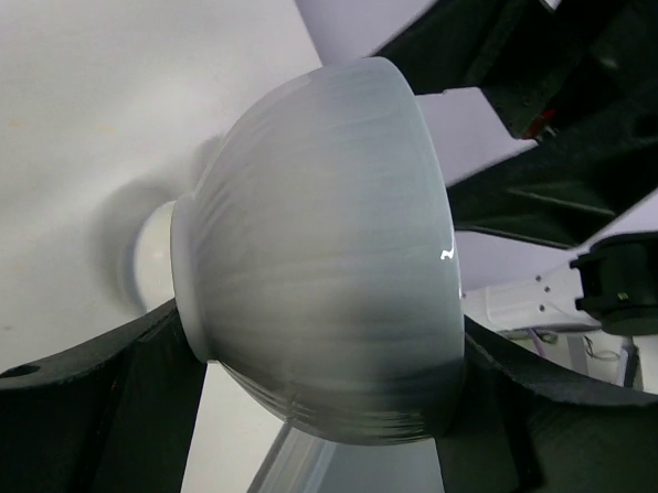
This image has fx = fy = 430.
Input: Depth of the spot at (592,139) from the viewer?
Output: Its depth is about 13.4 centimetres.
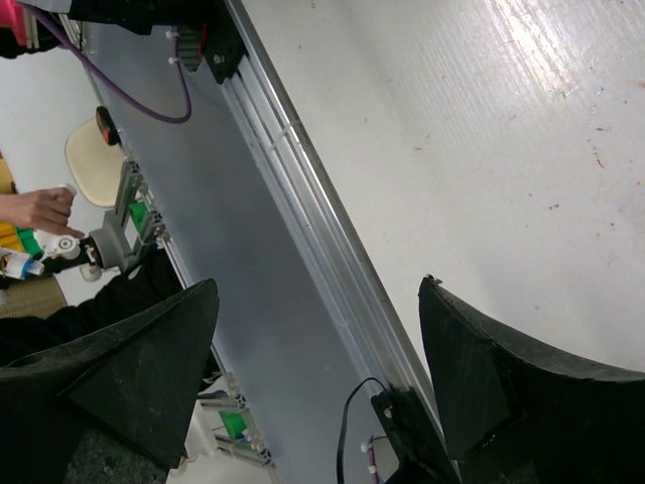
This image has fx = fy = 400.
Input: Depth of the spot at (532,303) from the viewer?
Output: Its depth is about 27.9 centimetres.
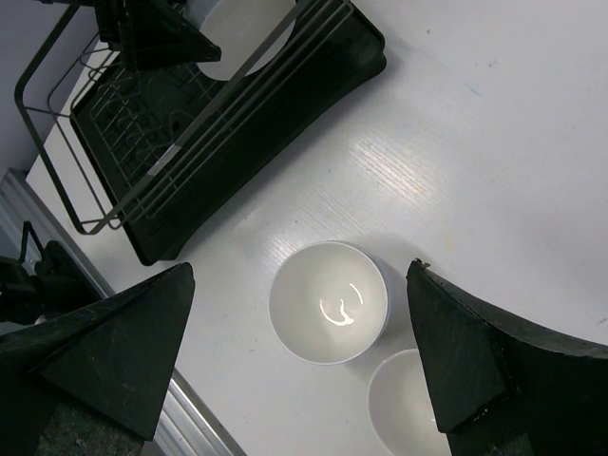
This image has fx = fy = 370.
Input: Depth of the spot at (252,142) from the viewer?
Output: Its depth is about 45.8 centimetres.
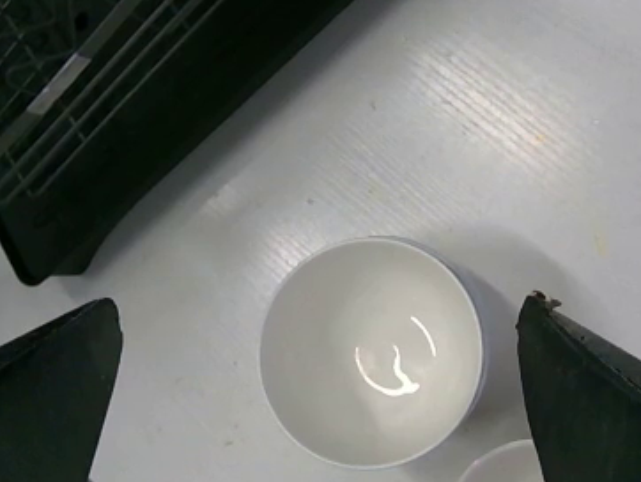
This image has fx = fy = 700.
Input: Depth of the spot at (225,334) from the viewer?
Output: Its depth is about 49.5 centimetres.
